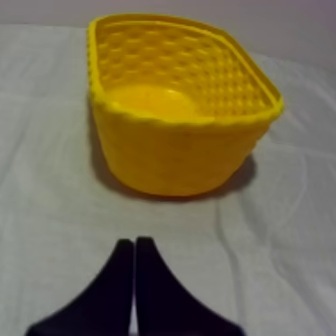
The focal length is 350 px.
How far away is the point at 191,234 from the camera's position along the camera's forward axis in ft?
1.020

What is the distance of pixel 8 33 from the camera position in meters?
0.524

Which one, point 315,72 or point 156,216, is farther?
point 315,72

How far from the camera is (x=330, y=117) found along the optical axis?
512 millimetres

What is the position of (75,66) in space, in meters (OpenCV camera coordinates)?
(-0.133, -0.147, 0.476)

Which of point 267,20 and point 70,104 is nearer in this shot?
point 70,104

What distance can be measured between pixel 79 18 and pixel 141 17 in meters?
0.235

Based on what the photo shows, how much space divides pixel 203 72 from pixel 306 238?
0.240 metres

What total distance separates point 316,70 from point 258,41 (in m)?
0.135

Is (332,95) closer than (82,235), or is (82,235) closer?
(82,235)

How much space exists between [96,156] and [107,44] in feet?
0.456

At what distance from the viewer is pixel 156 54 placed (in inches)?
17.03

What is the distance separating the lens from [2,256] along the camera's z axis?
0.257 m

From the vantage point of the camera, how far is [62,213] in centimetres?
30.0

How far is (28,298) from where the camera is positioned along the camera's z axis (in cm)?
23.7

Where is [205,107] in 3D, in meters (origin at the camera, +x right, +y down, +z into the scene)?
(0.048, -0.075, 0.430)

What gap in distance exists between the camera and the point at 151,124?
0.829 feet
